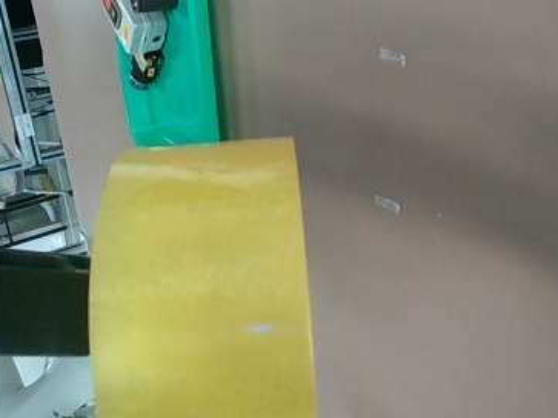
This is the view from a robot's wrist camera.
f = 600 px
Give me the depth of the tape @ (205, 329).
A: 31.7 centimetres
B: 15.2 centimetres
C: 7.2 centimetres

B: 15.2 centimetres

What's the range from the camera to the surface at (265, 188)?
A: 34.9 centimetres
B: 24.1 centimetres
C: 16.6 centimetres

C: 16.6 centimetres

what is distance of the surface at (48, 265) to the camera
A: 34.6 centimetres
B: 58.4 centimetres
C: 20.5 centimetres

C: 20.5 centimetres

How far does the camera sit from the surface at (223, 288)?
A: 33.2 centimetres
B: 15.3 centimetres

B: 15.3 centimetres

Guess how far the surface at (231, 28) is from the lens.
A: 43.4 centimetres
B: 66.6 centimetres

B: 66.6 centimetres

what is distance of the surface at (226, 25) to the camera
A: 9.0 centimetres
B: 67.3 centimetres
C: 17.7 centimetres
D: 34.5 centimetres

B: 67.3 centimetres

